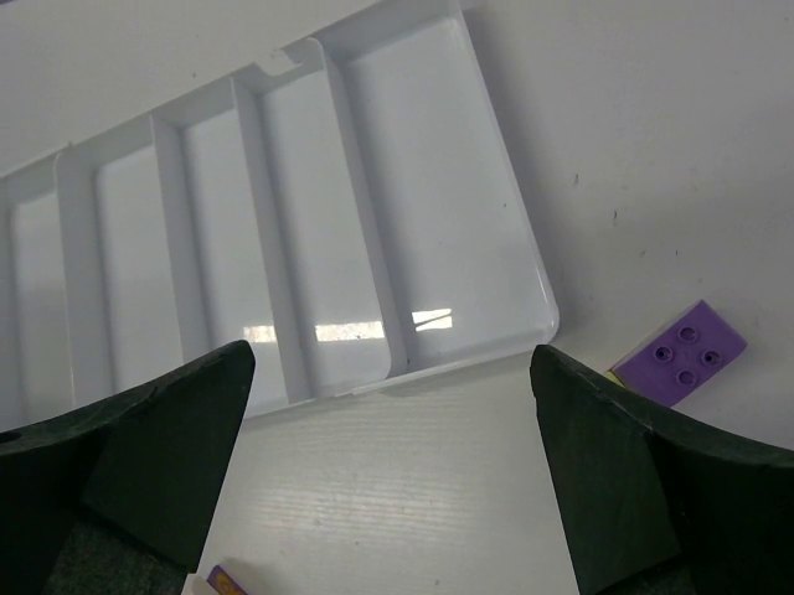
- If the gripper moved sideways into the purple brick at pixel (676,362), which side of the gripper, right or left, would trail behind the contact, as the camera sees it?
- left
- To hold on to the purple brick at pixel (676,362) with a single half-width crop, which side should I cut away, right or left?
- left
